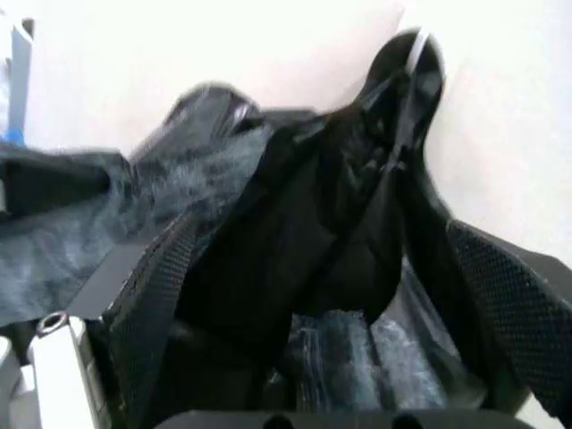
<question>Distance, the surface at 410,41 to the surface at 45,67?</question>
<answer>565 mm</answer>
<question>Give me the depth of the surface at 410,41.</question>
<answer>213 mm</answer>
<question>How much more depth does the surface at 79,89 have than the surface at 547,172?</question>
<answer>231 mm</answer>
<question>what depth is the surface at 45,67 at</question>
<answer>481 mm</answer>
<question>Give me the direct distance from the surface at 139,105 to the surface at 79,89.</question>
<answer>136 mm</answer>
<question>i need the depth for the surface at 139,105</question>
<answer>397 mm</answer>
